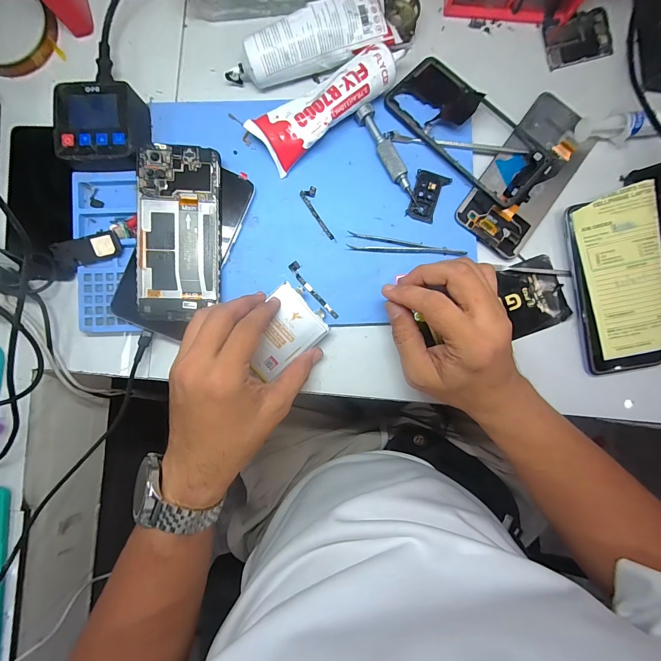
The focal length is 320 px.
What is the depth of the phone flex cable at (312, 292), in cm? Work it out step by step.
Edges: (291, 262), (334, 319)
True span across the line of sight ≈ 6.8 cm
Apparent span = √((334 − 291)² + (319 − 262)²) = 71 px
Distance from the camera = focal length × true span / apparent span = 320 × 6.8 / 71 = 30.6 cm
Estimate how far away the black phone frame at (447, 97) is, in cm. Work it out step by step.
Edges: (406, 75), (533, 187)
True span across the line of sight ≈ 16.2 cm
Apparent span = √((533 − 406)² + (187 − 75)²) = 169 px
Distance from the camera = focal length × true span / apparent span = 320 × 16.2 / 169 = 30.7 cm
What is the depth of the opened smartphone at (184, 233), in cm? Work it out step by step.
Edges: (179, 145), (178, 321)
True span across the line of sight ≈ 16.0 cm
Apparent span = √((179 − 178)² + (321 − 145)²) = 176 px
Distance from the camera = focal length × true span / apparent span = 320 × 16.0 / 176 = 29.1 cm
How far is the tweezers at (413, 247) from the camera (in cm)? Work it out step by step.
Edges: (348, 234), (466, 255)
True span across the line of sight ≈ 11.4 cm
Apparent span = √((466 − 348)² + (255 − 234)²) = 120 px
Distance from the camera = focal length × true span / apparent span = 320 × 11.4 / 120 = 30.4 cm
